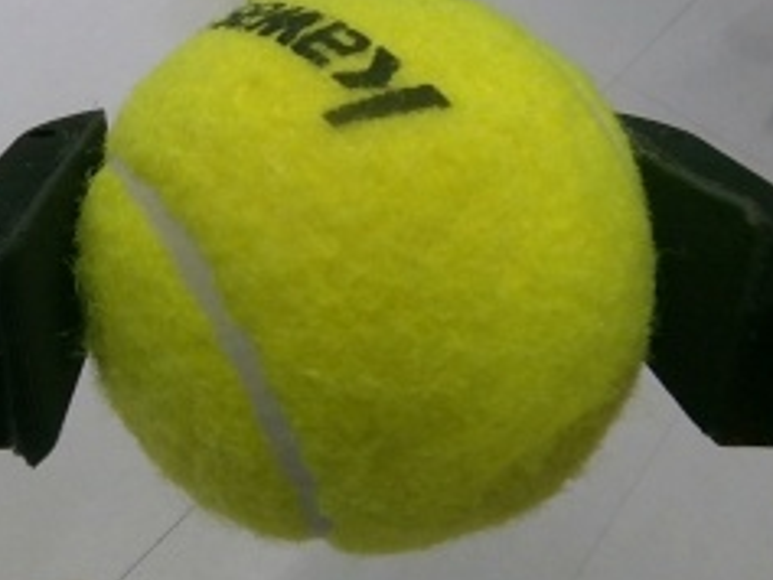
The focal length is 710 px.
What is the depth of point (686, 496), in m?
0.214
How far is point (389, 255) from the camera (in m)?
0.068
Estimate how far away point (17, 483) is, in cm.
21.0
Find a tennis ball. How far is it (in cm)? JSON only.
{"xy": [366, 255], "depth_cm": 6.8}
